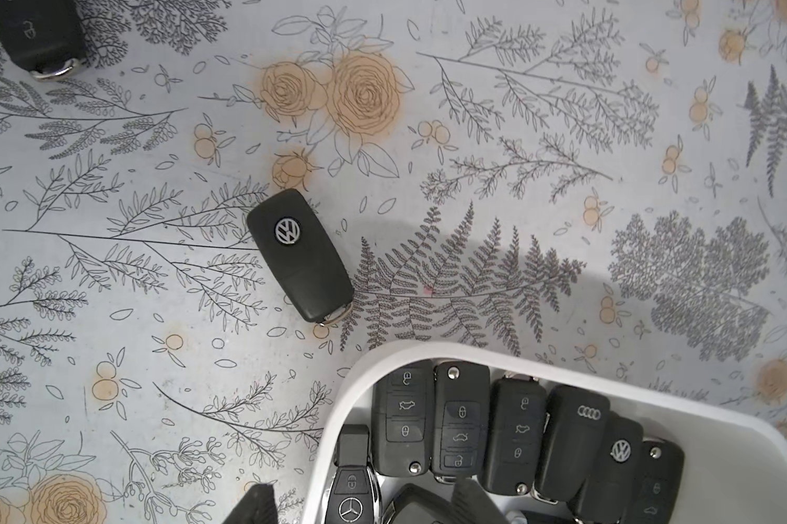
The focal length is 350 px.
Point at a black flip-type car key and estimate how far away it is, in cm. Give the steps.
Pixel: (295, 246)
Opposite edges: (273, 274), (331, 242)
Span in the image = sqrt((331 - 273)^2 + (274 - 242)^2) = 66 px
Physical span: about 3.3 cm
Distance from the camera = focal length * physical span / span in the image = 350 * 3.3 / 66 = 17.5 cm
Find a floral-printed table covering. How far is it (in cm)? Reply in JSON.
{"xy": [570, 158], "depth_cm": 21.4}
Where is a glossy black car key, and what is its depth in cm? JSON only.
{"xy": [598, 504], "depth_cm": 21.4}
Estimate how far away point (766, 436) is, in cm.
17.0
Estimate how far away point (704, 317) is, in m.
0.236
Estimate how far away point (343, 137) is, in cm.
19.5
